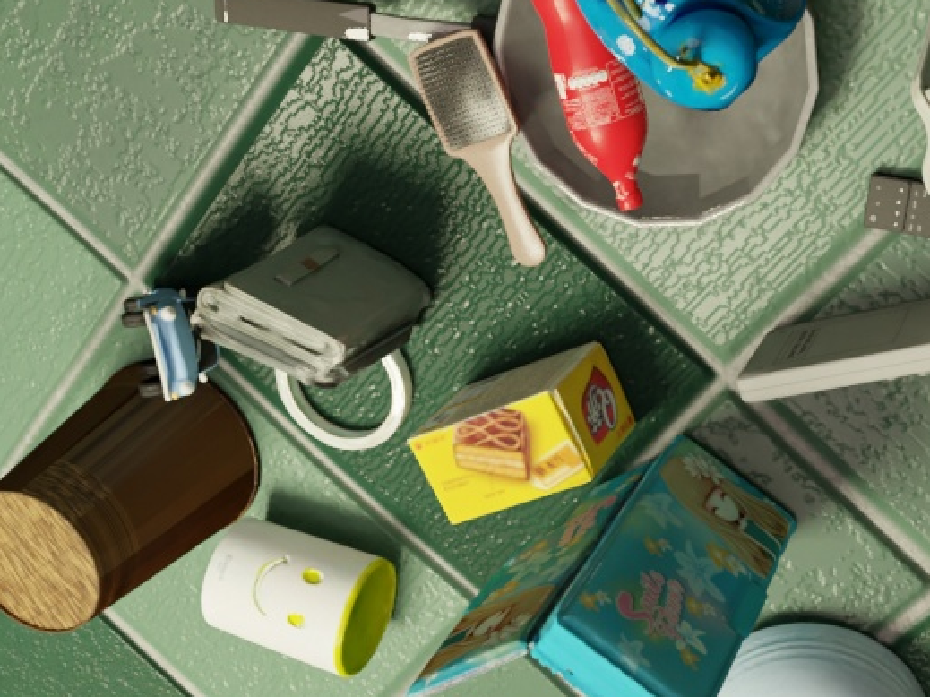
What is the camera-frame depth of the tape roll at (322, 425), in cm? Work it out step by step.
Edges: (277, 393), (413, 393)
Physical span across the line of sight ≈ 8.8 cm
Apparent span = 413 − 277 = 136 px
Focal length ≈ 1640 px
Distance = focal length × physical span / apparent span = 1640 × 8.8 / 136 = 106.1 cm
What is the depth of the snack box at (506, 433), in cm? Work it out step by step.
Edges: (423, 474), (628, 400)
Physical span across the line of sight ≈ 13.0 cm
Apparent span = √((628 − 423)² + (474 − 400)²) = 218 px
Distance = focal length × physical span / apparent span = 1640 × 13.0 / 218 = 97.8 cm
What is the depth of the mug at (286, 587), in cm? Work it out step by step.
Edges: (206, 566), (387, 626)
Physical span across the line of sight ≈ 12.8 cm
Apparent span = √((387 − 206)² + (626 − 566)²) = 191 px
Distance = focal length × physical span / apparent span = 1640 × 12.8 / 191 = 109.9 cm
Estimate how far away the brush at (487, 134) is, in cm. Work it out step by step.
Edges: (440, 37), (530, 267)
Physical span across the line of sight ≈ 13.6 cm
Apparent span = √((530 − 440)² + (267 − 37)²) = 247 px
Distance = focal length × physical span / apparent span = 1640 × 13.6 / 247 = 90.3 cm
